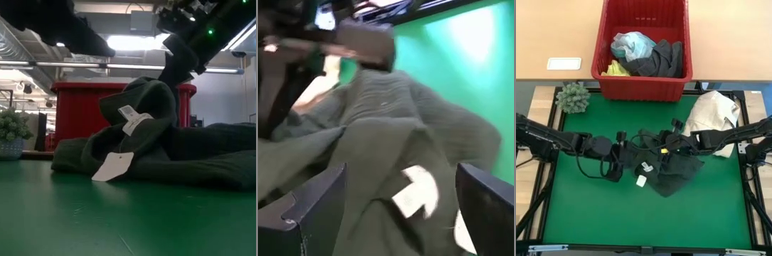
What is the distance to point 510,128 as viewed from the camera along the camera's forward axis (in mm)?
312

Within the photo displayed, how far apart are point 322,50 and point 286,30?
0.03 metres

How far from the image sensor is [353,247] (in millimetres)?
198

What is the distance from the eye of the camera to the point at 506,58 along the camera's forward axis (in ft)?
1.30

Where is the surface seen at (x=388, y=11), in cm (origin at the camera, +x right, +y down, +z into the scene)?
(0.5, -25.1, 54.3)

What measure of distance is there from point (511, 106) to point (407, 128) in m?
0.19

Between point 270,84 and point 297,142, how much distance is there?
46mm

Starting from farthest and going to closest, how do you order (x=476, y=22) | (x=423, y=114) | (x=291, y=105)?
(x=476, y=22) > (x=423, y=114) > (x=291, y=105)

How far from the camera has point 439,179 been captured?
0.22m

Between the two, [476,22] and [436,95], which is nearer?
[436,95]

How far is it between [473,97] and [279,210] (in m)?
0.34

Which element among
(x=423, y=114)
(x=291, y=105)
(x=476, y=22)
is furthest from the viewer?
(x=476, y=22)

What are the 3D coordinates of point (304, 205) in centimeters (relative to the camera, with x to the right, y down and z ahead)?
(-2.2, 2.1, 6.6)

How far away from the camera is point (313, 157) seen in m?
0.17

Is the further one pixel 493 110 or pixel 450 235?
pixel 493 110

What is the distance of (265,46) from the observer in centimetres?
16.9

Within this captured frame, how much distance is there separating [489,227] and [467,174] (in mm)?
20

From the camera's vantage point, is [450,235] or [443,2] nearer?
[450,235]

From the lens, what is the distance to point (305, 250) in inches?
2.40

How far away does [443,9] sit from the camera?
0.53m

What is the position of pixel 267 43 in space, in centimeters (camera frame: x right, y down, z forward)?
(-8.1, -5.8, 16.8)

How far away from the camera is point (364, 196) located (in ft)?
0.64

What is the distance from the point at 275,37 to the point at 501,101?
11.44 inches
